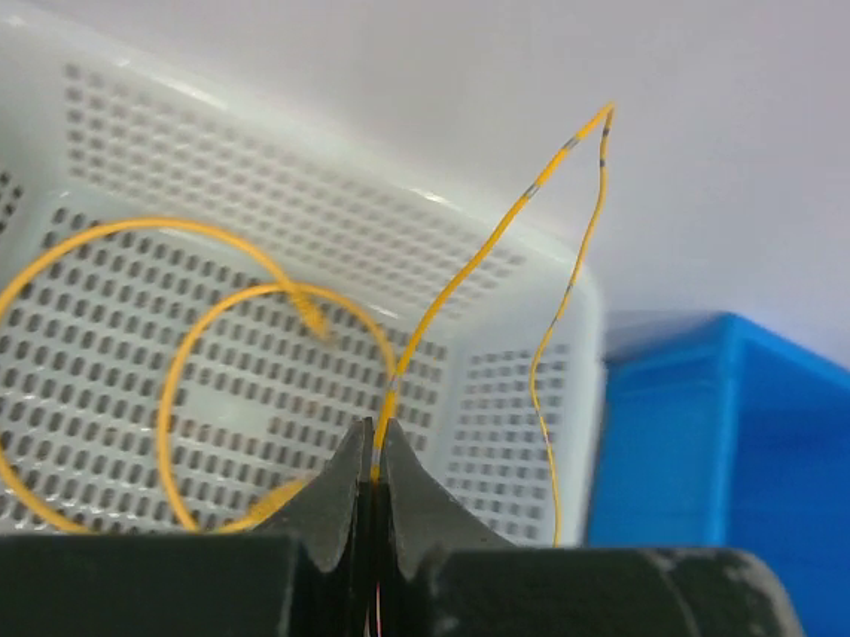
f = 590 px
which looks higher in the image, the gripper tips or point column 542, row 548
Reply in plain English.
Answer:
In the image, the gripper tips appear higher than point column 542, row 548.
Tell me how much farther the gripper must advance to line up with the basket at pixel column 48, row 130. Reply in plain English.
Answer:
Estimated 19.5 cm.
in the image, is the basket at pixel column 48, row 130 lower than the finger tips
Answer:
No.
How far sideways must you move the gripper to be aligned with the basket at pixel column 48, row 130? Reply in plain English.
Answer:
Probably 16.6 cm to the left.
